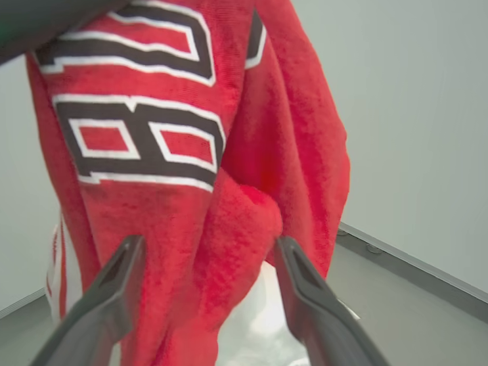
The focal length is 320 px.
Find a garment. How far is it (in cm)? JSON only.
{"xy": [193, 137], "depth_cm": 10.5}
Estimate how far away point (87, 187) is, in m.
0.103
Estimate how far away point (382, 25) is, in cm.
51.7
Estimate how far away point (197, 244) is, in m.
0.116
